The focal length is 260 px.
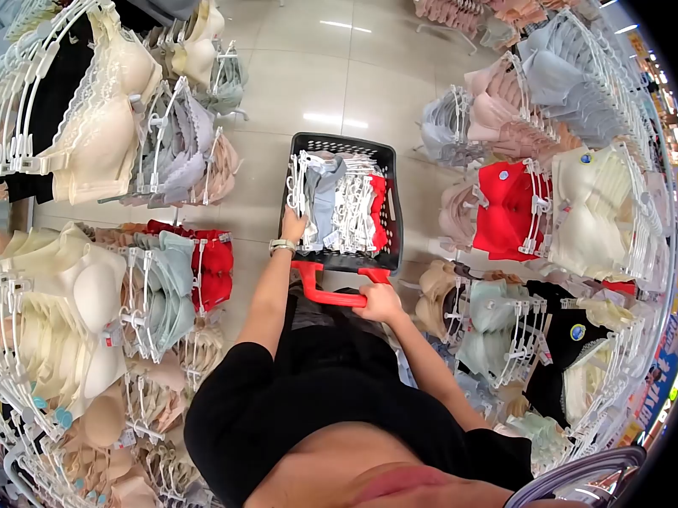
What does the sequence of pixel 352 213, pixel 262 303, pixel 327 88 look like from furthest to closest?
pixel 327 88 → pixel 352 213 → pixel 262 303

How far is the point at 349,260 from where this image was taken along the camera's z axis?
2.984 feet

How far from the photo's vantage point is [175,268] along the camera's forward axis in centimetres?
52.8

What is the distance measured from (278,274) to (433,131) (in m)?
0.88

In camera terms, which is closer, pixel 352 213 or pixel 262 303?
pixel 262 303

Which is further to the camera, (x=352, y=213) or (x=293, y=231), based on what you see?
(x=352, y=213)

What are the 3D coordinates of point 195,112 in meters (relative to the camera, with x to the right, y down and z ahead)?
(-0.326, -0.338, 0.479)

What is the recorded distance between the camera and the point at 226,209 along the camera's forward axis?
1264 mm

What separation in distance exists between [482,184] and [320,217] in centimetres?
55.9

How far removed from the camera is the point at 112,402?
34.1 cm

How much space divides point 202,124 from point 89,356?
56.0cm

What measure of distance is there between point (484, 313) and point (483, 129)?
60.6 cm

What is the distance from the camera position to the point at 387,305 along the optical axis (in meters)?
0.54

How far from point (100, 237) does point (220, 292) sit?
0.49m

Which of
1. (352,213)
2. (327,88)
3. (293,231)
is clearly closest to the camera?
(293,231)

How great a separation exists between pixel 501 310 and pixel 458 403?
44.9cm

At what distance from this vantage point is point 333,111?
131.3cm

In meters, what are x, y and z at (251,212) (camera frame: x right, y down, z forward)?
(-0.445, -0.215, 1.273)

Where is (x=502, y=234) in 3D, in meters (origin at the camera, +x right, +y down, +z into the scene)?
(0.490, -0.056, 0.667)

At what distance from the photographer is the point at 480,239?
2.538ft

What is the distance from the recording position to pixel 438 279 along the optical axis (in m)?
1.04

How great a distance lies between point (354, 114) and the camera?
4.441ft
